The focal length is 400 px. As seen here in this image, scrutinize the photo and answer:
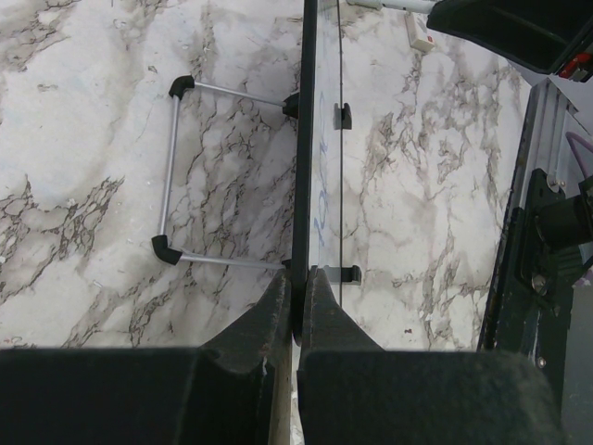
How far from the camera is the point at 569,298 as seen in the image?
20.43 inches

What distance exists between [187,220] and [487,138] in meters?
0.439

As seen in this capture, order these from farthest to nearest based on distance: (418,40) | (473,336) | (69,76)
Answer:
(418,40) → (473,336) → (69,76)

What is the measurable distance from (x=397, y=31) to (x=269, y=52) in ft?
0.700

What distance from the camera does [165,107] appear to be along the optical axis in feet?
1.104

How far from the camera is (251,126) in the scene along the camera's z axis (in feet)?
1.209

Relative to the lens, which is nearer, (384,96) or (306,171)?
(306,171)

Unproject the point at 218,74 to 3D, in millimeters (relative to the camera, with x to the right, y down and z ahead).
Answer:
(-70, -134, 369)

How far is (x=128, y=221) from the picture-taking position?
0.972 ft

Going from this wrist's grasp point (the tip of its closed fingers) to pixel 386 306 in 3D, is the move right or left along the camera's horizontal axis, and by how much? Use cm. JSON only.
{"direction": "right", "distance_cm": 8.5}

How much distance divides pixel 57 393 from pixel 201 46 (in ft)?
1.261

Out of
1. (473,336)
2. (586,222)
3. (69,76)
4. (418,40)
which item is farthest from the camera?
(418,40)

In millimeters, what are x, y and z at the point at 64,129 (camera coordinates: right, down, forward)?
(-165, -66, 295)

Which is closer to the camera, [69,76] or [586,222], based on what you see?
[69,76]

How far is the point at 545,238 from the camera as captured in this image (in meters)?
0.509

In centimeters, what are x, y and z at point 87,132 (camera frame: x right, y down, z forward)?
(-15.2, -6.6, 30.2)

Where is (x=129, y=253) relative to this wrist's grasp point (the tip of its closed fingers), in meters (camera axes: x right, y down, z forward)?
(-0.120, 0.001, 0.141)

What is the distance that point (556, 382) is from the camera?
456 millimetres

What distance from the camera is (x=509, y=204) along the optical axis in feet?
1.724

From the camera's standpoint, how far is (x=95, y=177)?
295mm

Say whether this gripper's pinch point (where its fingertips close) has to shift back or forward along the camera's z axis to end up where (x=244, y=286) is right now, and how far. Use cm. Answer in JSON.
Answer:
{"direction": "forward", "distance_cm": 17.2}

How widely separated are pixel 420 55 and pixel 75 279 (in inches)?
18.95

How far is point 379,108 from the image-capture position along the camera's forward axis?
45.9 cm

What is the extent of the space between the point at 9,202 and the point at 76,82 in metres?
0.103

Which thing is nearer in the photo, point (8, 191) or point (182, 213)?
point (8, 191)

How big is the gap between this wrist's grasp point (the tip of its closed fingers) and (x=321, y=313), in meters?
0.052

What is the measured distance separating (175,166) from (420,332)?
274mm
